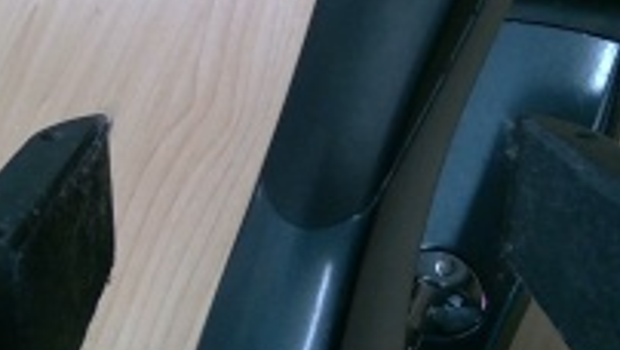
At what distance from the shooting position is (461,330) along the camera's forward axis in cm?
18.8

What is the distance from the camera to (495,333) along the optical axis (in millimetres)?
186

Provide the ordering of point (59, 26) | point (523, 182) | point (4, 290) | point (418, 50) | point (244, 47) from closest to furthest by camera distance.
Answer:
1. point (4, 290)
2. point (523, 182)
3. point (418, 50)
4. point (244, 47)
5. point (59, 26)

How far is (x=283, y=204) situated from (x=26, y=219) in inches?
2.58

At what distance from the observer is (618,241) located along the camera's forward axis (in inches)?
3.17

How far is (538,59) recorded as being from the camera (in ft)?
0.657

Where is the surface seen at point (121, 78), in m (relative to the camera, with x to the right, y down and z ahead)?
(-0.094, -0.048, 0.319)

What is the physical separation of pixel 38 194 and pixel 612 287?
6.8 centimetres

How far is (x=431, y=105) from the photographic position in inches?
5.00

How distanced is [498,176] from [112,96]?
0.198m

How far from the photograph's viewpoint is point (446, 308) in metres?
0.192

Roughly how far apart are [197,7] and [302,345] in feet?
0.709

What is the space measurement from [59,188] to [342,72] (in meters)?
0.064

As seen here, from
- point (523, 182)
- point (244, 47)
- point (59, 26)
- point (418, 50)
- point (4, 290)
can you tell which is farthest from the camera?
point (59, 26)

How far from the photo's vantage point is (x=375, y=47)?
126 mm

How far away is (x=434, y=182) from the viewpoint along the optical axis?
136mm

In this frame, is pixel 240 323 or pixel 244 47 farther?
pixel 244 47

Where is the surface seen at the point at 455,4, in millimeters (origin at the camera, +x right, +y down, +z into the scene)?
(26, -31, 123)

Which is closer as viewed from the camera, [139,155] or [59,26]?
[139,155]

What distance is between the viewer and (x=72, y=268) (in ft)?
0.277

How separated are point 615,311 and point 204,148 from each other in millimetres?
213

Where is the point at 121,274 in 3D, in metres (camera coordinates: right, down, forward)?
(-0.081, 0.042, 0.282)

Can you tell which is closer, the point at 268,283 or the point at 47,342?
the point at 47,342
